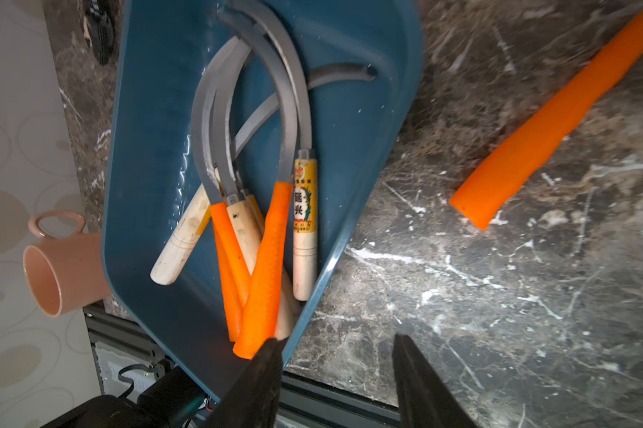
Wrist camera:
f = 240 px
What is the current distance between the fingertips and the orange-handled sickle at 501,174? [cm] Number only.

15.1

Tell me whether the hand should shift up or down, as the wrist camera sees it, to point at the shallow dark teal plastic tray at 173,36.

up

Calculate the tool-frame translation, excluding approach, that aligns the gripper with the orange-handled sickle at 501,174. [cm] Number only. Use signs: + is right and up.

[11.1, 3.6]

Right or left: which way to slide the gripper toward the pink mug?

left

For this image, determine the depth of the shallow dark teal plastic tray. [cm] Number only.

22.3

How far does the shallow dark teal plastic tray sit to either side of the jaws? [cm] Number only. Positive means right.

-15.6

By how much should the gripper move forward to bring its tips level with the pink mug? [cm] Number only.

16.4

